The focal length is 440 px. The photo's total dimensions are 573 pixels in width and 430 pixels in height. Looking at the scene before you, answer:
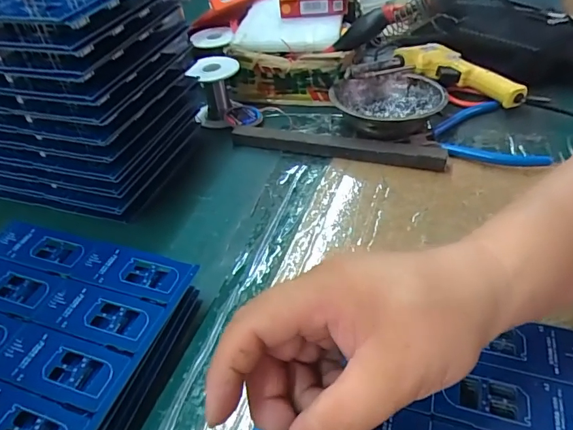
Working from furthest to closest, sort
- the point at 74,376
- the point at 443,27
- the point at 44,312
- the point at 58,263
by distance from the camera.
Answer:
1. the point at 443,27
2. the point at 58,263
3. the point at 44,312
4. the point at 74,376

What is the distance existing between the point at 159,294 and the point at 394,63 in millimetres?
400

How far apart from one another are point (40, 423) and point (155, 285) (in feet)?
0.362

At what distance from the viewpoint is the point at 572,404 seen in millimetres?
254

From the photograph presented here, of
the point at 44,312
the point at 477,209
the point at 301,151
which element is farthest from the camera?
the point at 301,151

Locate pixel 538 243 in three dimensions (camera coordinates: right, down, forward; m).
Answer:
(0.121, 0.014, 0.212)

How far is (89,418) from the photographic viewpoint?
261 millimetres

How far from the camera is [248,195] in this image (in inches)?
17.88

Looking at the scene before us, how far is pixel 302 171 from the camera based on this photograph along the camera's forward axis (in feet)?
1.528

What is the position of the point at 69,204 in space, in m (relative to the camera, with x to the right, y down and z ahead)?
(-0.214, -0.010, 0.436)

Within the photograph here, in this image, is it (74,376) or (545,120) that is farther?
(545,120)

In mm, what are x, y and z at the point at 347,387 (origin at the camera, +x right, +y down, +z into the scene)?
(25, 71, 182)

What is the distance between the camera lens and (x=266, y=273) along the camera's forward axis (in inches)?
14.61

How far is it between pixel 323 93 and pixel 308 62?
44mm

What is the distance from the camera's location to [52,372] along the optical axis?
0.284m

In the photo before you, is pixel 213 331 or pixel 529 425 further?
pixel 213 331

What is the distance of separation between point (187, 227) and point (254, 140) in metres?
0.137

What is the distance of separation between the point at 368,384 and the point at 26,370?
0.230 metres

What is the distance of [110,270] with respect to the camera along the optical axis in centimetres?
34.5

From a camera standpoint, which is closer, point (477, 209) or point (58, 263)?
point (58, 263)

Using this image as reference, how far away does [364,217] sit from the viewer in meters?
0.403

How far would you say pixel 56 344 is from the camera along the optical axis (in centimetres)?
29.9

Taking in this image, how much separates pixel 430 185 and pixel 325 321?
290 millimetres
